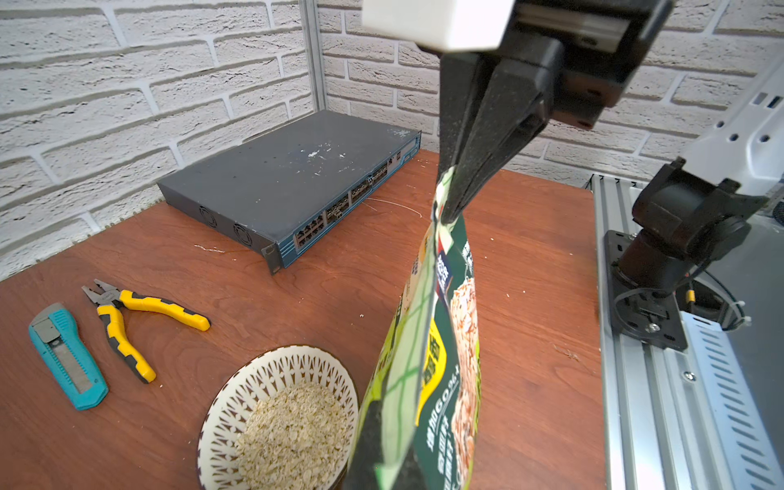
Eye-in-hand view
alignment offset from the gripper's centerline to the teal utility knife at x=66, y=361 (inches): left 12.9; down 5.2
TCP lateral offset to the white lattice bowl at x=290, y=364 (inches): left 3.5
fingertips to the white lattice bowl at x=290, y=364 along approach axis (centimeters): 12.2
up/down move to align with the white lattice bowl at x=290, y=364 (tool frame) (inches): down 4.5
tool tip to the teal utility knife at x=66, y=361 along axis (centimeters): 14.1
